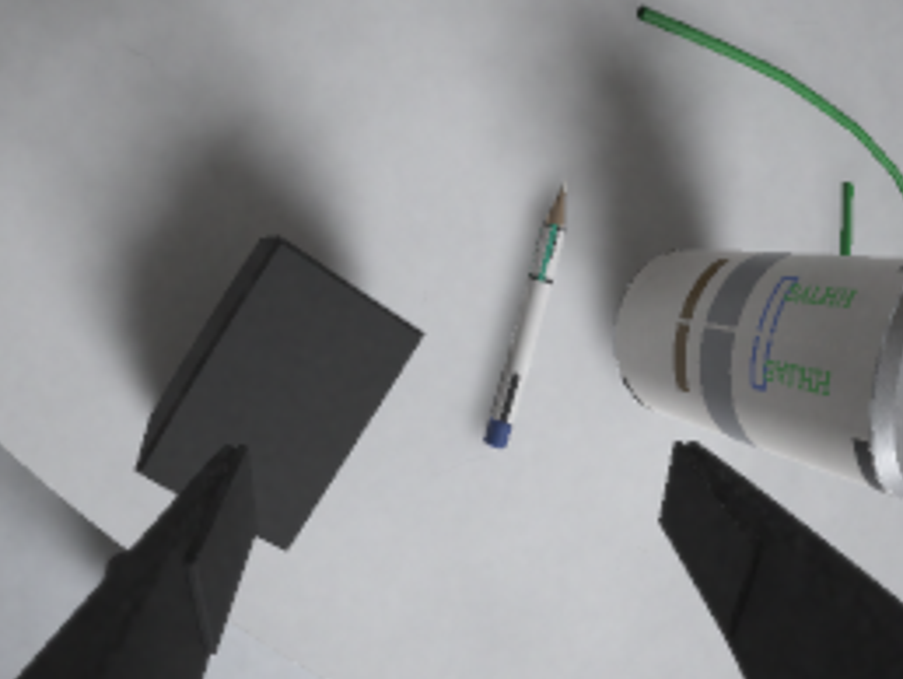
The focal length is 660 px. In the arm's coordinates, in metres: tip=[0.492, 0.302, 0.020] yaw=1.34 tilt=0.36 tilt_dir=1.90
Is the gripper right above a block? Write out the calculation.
Block: at (278, 383)
Going straight down, the gripper lands at: (336, 374)
Error right in the picture ≈ -0.025 m
Error up in the picture ≈ 0.010 m
Picture right, in the arm's axes = (cos(yaw), sin(yaw)) = (cos(1.34), sin(1.34)) = (0.229, 0.973)
Picture up, in the arm's axes = (-sin(yaw), cos(yaw)) = (-0.973, 0.229)
Move = error right * picture right + error up * picture up = -0.025 * (0.229, 0.973) + 0.010 * (-0.973, 0.229) = (-0.015, -0.022) m
Goal = tip + move = (0.492, 0.302) + (-0.015, -0.022) = (0.477, 0.280) m
Distance to move = sqrt((-0.015)^2 + (-0.022)^2) = 0.027 m
Lined up (within 0.02 m)? 0.027 >= 0.02, so no
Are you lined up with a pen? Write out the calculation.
Pen: at (526, 323)
Going straight down, the gripper lands at: (336, 374)
Error right in the picture ≈ 0.063 m
Error up in the picture ≈ 0.015 m
Picture right, in the arm's axes = (cos(yaw), sin(yaw)) = (cos(1.34), sin(1.34)) = (0.229, 0.973)
Picture up, in the arm's axes = (-sin(yaw), cos(yaw)) = (-0.973, 0.229)
Move = error right * picture right + error up * picture up = 0.063 * (0.229, 0.973) + 0.015 * (-0.973, 0.229) = (0.000, 0.065) m
Goal = tip + move = (0.492, 0.302) + (0.000, 0.065) = (0.492, 0.367) m
Distance to move = sqrt(0.000^2 + 0.065^2) = 0.065 m
Lined up (within 0.02 m)? 0.065 >= 0.02, so no
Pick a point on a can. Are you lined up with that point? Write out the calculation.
Can: at (810, 358)
Going straight down, the gripper lands at: (336, 374)
Error right in the picture ≈ 0.103 m
Error up in the picture ≈ 0.015 m
Picture right, in the arm's axes = (cos(yaw), sin(yaw)) = (cos(1.34), sin(1.34)) = (0.229, 0.973)
Picture up, in the arm's axes = (-sin(yaw), cos(yaw)) = (-0.973, 0.229)
Move = error right * picture right + error up * picture up = 0.103 * (0.229, 0.973) + 0.015 * (-0.973, 0.229) = (0.009, 0.104) m
Goal = tip + move = (0.492, 0.302) + (0.009, 0.104) = (0.501, 0.406) m
Distance to move = sqrt(0.009^2 + 0.104^2) = 0.104 m
Lined up (within 0.02 m)? 0.104 >= 0.02, so no
